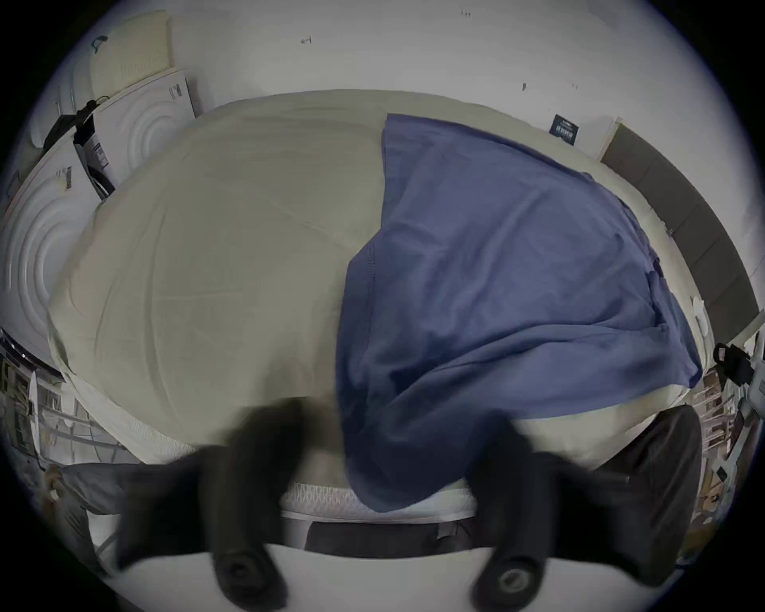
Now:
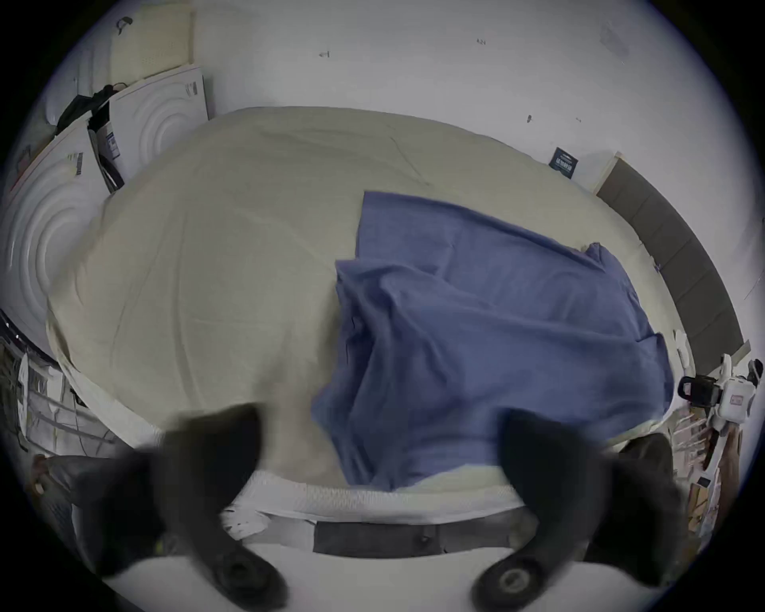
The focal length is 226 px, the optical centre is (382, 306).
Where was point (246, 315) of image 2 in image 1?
[219, 286]
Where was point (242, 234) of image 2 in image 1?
[218, 211]
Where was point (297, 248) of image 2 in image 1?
[270, 213]
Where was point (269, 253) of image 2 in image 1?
[243, 223]
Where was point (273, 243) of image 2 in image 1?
[247, 213]
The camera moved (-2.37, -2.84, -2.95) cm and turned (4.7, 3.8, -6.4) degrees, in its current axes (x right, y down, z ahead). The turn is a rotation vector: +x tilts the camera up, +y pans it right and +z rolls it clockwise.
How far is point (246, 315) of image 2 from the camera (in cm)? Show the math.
Same point in image 1: (219, 286)
Lens distortion: too large to triangulate
Depth by eye ≈ 18.5 cm
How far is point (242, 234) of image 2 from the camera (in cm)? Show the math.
Same point in image 1: (218, 211)
Lens distortion: too large to triangulate
Depth by eye ≈ 23.0 cm
